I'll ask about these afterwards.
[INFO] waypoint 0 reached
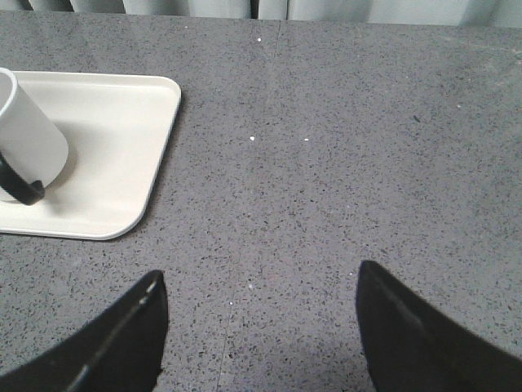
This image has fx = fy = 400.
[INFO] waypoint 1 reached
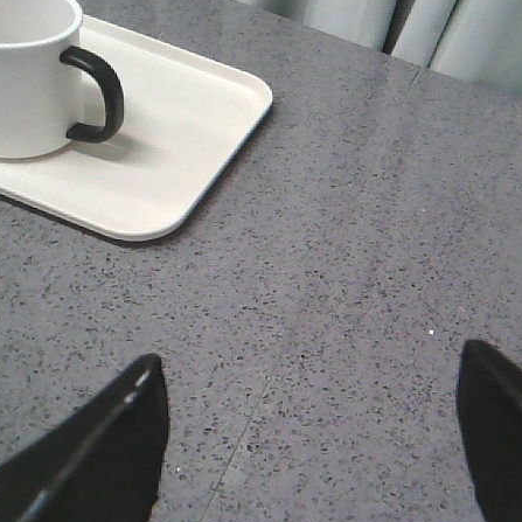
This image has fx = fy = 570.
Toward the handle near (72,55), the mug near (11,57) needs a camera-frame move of 3 centimetres to the right, 1 centimetre up and 2 centimetres forward.
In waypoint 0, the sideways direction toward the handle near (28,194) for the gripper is left.
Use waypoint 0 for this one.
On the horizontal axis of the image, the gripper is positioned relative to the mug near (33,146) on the right.
